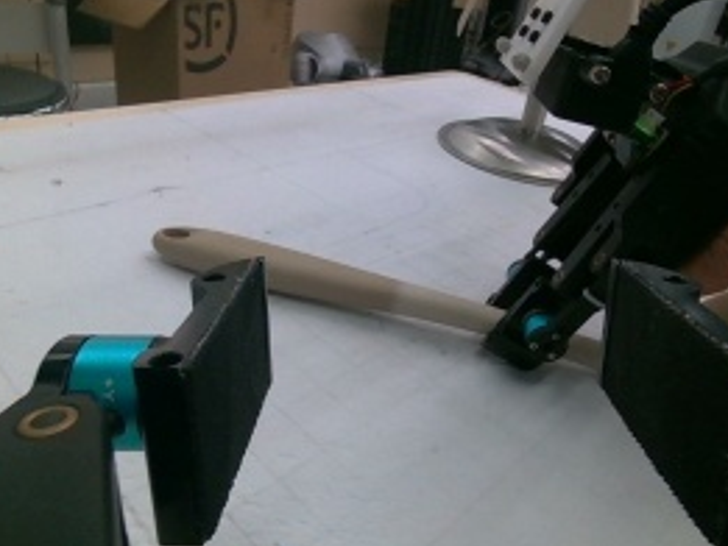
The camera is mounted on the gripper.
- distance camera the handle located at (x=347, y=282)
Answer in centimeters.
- roughly 26.9cm
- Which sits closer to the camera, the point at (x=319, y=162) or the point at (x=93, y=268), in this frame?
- the point at (x=93, y=268)
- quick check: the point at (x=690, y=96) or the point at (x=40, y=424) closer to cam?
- the point at (x=40, y=424)
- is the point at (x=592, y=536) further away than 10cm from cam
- yes
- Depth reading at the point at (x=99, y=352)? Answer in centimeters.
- roughly 8.0cm
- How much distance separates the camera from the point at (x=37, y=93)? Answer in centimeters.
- roughly 105.8cm
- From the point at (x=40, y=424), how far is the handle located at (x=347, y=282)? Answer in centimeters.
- roughly 20.7cm
